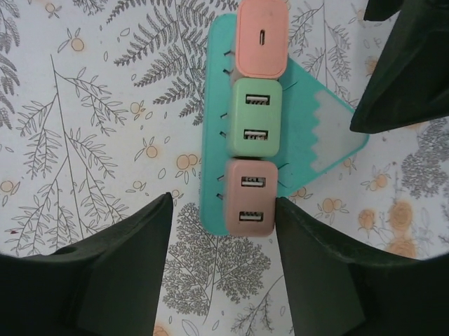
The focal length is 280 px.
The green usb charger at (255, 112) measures 1 inch across.
